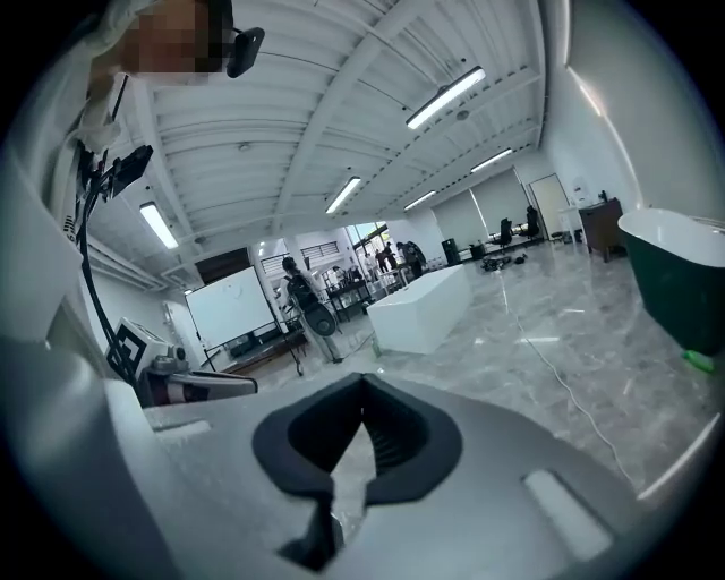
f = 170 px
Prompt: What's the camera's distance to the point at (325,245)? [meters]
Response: 4.799

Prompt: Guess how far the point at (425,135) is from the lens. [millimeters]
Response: 2299

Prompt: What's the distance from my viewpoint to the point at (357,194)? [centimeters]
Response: 385.5

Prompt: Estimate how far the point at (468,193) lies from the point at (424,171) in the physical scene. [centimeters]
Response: 163.5

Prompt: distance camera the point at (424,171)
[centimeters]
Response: 376.5

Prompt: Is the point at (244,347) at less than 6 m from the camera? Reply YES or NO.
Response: YES

